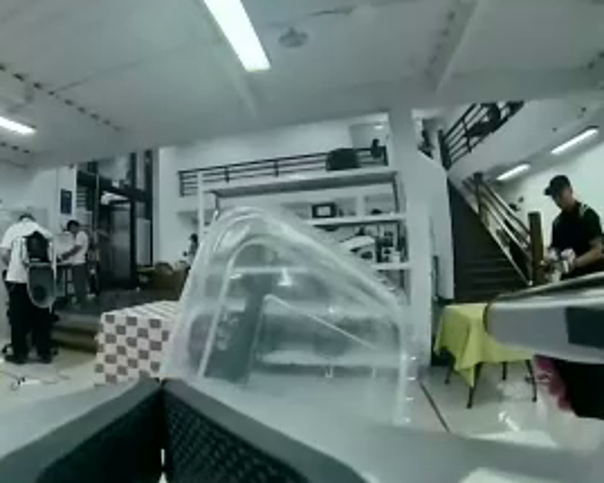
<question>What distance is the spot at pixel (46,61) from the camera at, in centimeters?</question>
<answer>It's about 214.6 centimeters away.</answer>
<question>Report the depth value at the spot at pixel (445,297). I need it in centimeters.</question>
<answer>Its depth is about 588.4 centimeters.</answer>
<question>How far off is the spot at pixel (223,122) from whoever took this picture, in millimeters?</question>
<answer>The spot at pixel (223,122) sits about 4091 millimeters away.</answer>
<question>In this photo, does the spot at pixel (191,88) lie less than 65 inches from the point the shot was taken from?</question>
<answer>no</answer>
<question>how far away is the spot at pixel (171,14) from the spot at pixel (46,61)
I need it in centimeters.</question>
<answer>Straight line: 128.5 centimeters.</answer>
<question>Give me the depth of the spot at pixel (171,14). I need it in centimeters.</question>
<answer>It's 207.7 centimeters away.</answer>
